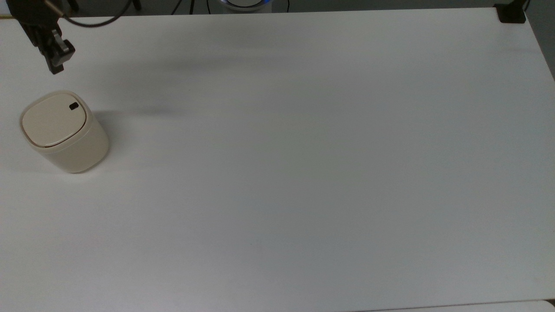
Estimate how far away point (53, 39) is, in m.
0.613
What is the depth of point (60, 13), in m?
0.602
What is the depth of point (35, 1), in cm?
55.7
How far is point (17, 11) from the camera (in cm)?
56.6
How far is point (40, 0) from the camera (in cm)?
56.2
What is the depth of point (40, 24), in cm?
58.7
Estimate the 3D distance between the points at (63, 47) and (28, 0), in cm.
8.3
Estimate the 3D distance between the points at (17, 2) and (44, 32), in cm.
6.2
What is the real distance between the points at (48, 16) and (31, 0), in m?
0.034
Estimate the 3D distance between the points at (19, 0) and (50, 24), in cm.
5.3
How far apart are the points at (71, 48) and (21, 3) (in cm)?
9.1
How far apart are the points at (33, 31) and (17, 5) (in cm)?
7.7
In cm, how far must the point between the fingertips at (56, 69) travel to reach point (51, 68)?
1.8
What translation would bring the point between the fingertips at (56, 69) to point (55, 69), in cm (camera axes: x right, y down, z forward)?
0.8, 0.5, -1.7
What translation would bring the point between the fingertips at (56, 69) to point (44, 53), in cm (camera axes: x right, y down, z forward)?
0.1, -1.9, -4.0
